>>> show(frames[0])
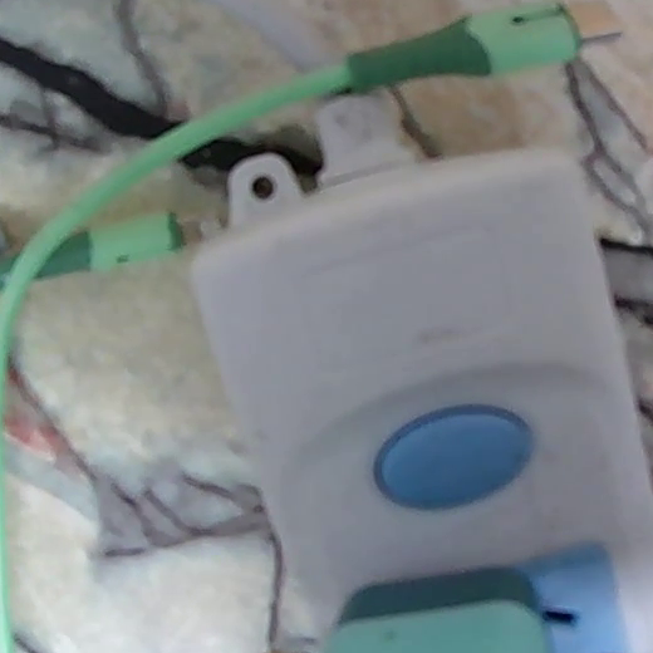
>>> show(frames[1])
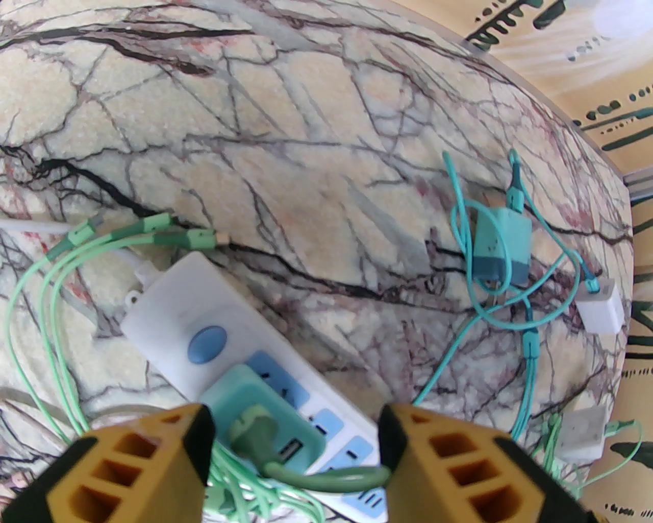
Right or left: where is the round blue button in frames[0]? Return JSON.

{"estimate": "right"}

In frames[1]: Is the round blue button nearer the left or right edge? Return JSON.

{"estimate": "left"}

